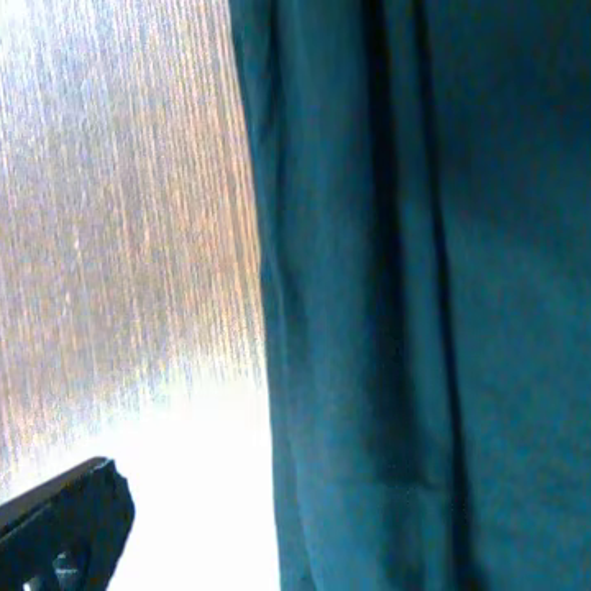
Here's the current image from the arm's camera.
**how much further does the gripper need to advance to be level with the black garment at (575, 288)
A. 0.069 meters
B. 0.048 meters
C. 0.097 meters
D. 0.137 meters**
C

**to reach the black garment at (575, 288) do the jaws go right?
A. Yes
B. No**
A

